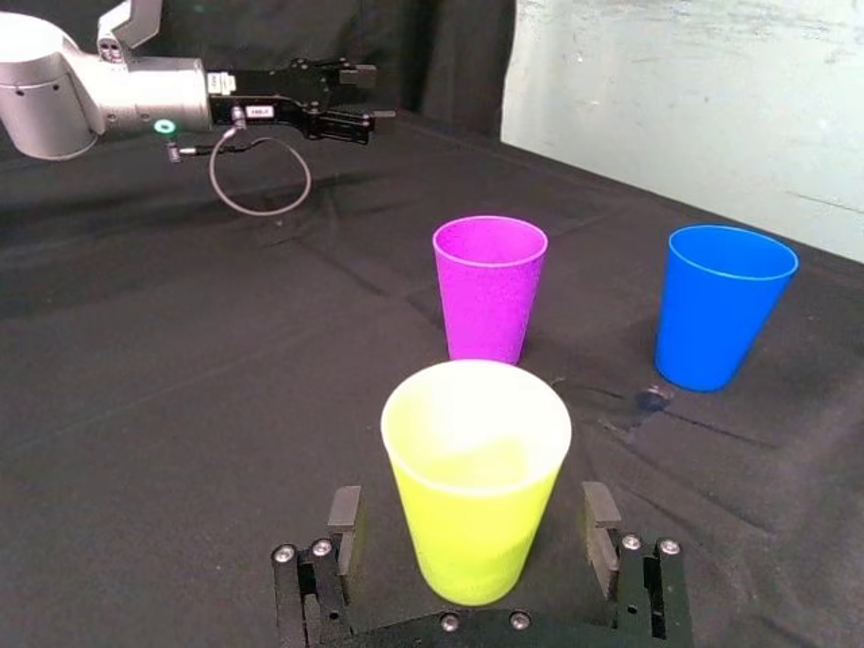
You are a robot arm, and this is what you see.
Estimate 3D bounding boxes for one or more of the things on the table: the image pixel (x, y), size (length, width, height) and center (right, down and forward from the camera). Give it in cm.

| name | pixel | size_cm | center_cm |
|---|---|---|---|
| yellow cup | [477, 450] | [6.1, 5.9, 8.4] | [1.5, 6.7, 20.1] |

